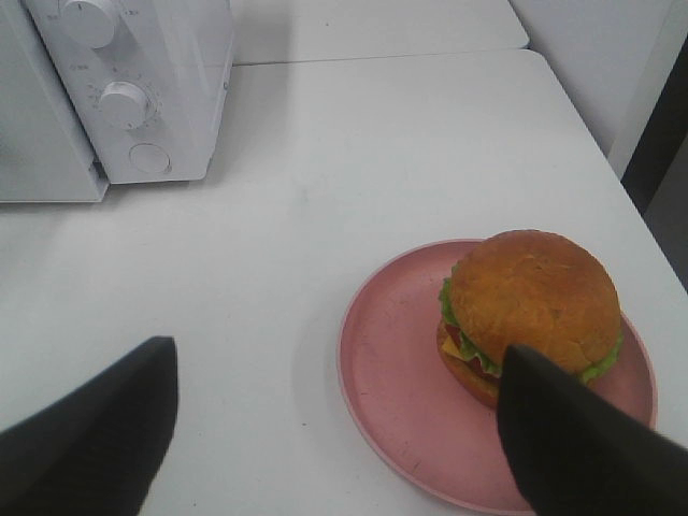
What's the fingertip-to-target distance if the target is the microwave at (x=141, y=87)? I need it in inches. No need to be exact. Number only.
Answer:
16
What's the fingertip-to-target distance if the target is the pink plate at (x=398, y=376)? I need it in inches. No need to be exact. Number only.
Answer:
10
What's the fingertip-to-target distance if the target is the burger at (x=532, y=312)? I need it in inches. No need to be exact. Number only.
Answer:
8
